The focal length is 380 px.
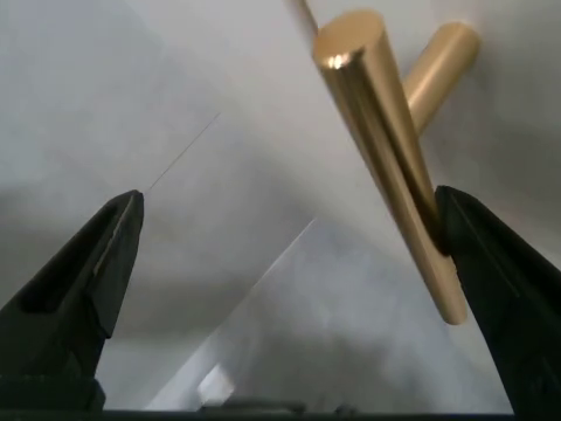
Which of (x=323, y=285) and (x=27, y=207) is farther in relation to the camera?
(x=323, y=285)

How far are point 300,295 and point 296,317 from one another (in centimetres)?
4.7

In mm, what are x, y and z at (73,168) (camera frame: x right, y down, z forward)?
(-310, -62, 556)

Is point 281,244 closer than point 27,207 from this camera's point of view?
No

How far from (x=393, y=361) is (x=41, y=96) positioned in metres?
0.662

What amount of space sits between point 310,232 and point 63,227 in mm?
484

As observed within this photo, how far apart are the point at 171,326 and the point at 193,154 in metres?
0.376

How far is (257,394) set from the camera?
696mm

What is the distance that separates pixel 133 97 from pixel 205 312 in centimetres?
45.1

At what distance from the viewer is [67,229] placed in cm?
59.8

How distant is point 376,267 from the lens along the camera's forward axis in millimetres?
749

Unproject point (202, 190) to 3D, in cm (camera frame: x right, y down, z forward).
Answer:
(-13.6, -3.6, 66.5)

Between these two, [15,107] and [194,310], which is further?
[194,310]

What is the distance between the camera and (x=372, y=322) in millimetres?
695

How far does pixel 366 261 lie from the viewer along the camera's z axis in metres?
0.763

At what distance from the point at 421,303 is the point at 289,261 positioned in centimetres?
28.2

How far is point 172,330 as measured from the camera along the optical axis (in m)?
0.786

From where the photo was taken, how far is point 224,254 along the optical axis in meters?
0.749

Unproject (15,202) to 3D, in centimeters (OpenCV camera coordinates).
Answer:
(-39.0, -1.1, 54.3)

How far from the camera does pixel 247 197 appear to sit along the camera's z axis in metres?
0.722

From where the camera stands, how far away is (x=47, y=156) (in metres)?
0.529
